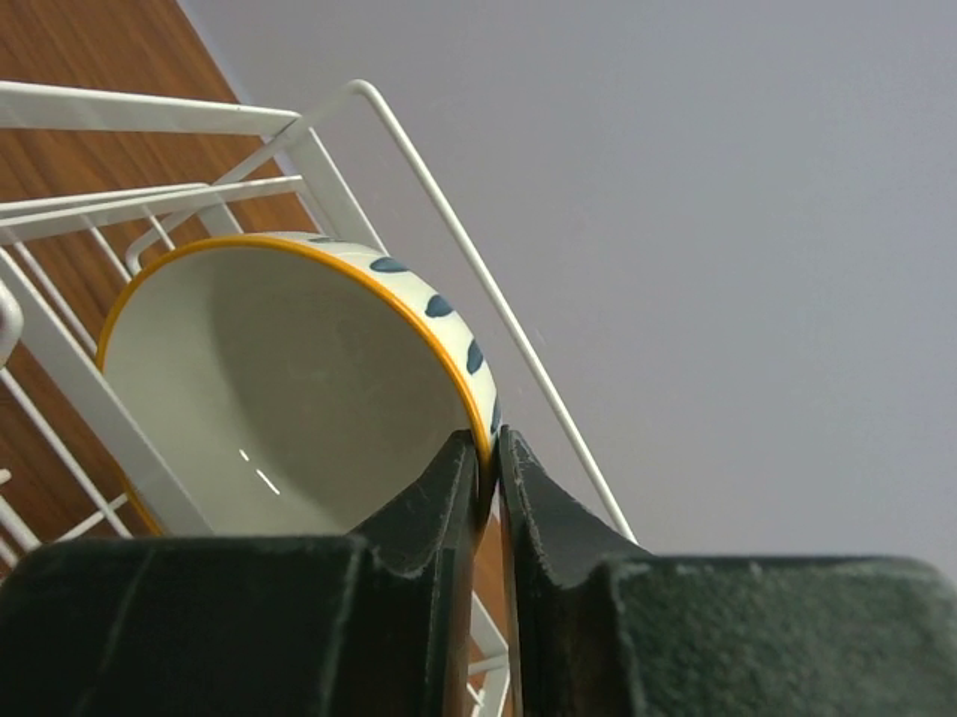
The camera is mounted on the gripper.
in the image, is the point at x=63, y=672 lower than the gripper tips yes
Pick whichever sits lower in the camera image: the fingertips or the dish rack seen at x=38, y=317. the fingertips
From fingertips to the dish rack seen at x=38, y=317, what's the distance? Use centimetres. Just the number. 11.5
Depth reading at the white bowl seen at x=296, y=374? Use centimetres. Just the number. 17.4
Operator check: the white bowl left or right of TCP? left
